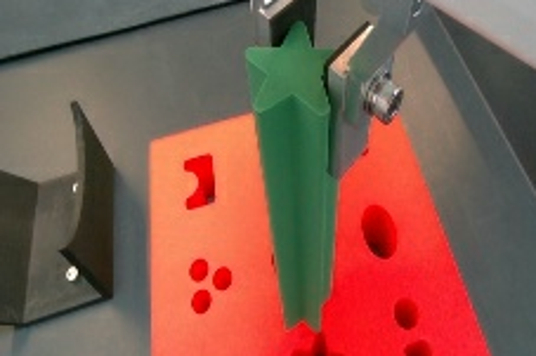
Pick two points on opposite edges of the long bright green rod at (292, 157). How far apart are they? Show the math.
True span ≈ 14.9 cm
Edges: (288, 32), (298, 321)
Span in the image = √((298 − 288)² + (321 − 32)²) = 289 px
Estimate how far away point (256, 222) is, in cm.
30.2
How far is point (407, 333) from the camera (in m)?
0.260
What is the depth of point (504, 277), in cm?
32.4
